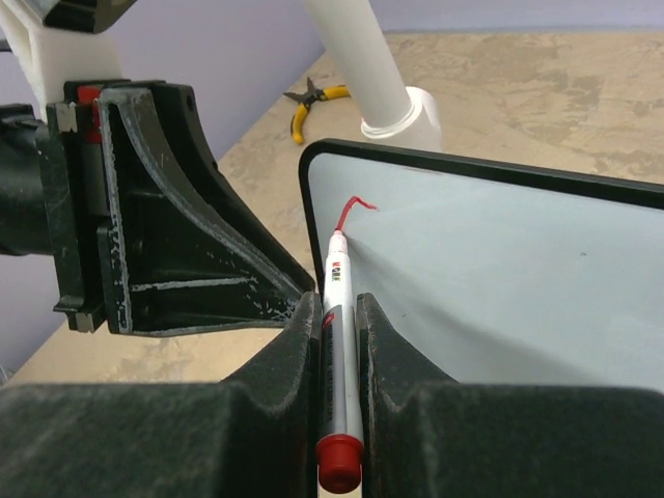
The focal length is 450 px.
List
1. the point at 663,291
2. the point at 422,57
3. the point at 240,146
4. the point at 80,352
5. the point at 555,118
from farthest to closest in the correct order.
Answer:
the point at 240,146 → the point at 422,57 → the point at 80,352 → the point at 555,118 → the point at 663,291

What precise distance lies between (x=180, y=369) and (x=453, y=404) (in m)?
0.449

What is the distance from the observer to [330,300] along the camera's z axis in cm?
14.1

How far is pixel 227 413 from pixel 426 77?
1.962ft

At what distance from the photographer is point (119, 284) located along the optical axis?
18.1 centimetres

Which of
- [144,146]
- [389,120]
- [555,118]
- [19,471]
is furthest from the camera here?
[555,118]

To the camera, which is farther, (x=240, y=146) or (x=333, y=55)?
(x=240, y=146)

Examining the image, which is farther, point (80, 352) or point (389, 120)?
point (80, 352)

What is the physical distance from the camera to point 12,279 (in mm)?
546

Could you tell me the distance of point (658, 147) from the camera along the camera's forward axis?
1.197 feet

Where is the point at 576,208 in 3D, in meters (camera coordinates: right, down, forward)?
(0.070, -0.012, 0.127)

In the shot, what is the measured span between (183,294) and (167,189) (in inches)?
1.94

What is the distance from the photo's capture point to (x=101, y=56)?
17.7cm

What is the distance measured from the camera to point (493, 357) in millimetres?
175

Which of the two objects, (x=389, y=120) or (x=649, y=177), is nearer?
(x=389, y=120)

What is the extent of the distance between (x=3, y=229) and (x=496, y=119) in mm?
435

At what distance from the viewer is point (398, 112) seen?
217 mm

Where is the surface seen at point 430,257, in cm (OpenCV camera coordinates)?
(3.8, 0.3, 17.5)

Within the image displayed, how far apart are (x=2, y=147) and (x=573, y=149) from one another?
1.363 feet

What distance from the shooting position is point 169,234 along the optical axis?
18.6 centimetres

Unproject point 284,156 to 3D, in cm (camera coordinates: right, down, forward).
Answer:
(-6.2, -12.2, 59.6)

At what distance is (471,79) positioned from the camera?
1.736 feet

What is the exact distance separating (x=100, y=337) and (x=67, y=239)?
40.7 centimetres
